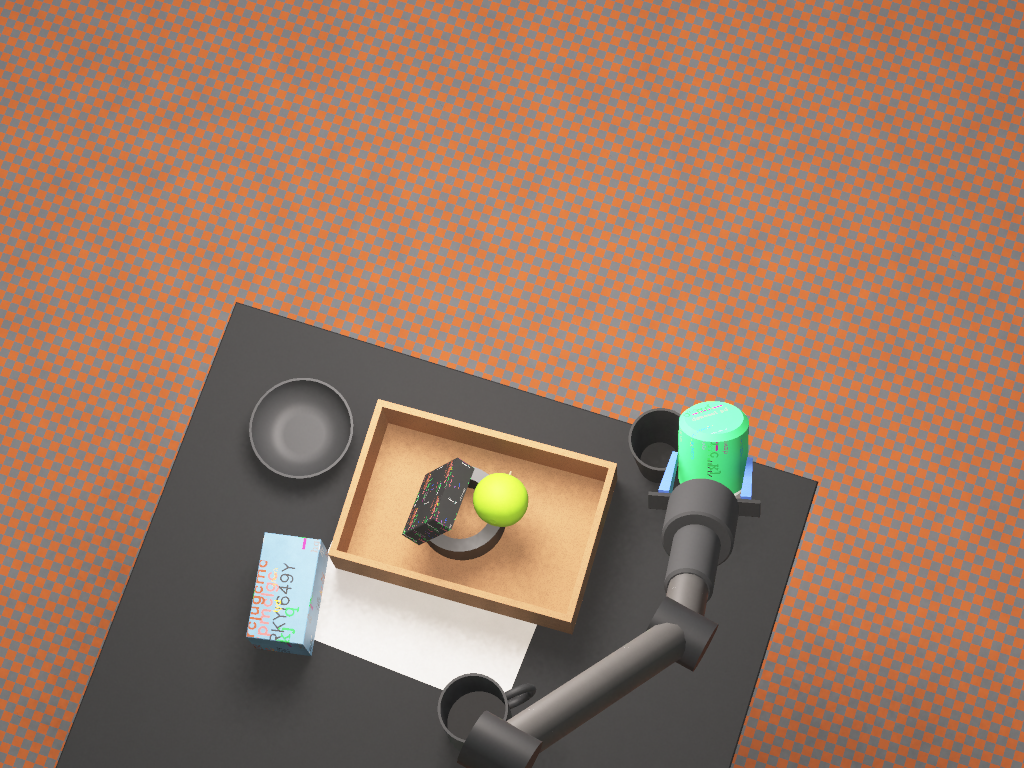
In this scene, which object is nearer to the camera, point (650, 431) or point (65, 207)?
point (650, 431)

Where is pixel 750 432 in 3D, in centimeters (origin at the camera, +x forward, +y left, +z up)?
(348.9, -35.7, -7.3)

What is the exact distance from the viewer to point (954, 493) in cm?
344.7

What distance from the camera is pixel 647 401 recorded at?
351.1cm

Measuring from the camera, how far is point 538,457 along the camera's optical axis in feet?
9.278

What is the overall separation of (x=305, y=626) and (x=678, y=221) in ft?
3.695

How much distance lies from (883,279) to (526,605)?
3.506 ft

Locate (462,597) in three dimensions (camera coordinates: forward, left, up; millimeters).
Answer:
(2775, 59, -255)

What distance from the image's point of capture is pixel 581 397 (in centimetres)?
351.8

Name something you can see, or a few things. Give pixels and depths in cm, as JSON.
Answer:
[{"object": "mug", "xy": [473, 701], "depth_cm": 277.6}]

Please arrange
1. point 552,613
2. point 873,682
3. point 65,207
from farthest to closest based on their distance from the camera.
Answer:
point 65,207, point 873,682, point 552,613

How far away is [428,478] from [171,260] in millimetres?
982

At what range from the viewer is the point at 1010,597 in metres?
3.398

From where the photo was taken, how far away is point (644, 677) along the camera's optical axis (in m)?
2.182

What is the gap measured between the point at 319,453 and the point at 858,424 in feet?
3.190

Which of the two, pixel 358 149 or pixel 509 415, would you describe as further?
pixel 358 149

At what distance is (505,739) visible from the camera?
2027 mm

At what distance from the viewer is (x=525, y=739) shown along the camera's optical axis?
203.3 centimetres
